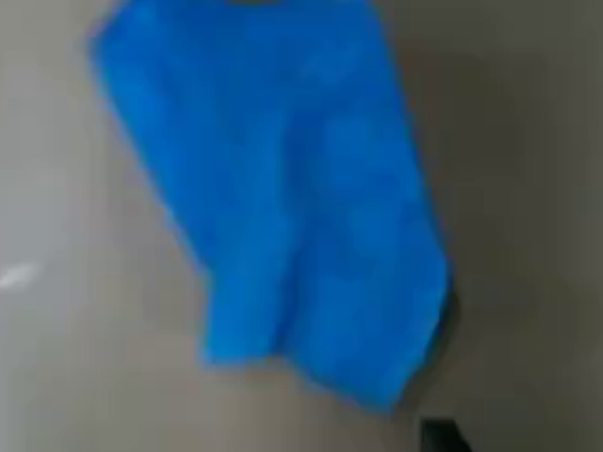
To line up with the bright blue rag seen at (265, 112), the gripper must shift right.
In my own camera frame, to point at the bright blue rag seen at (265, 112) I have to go up.
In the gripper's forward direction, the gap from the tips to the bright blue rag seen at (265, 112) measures 130 mm.
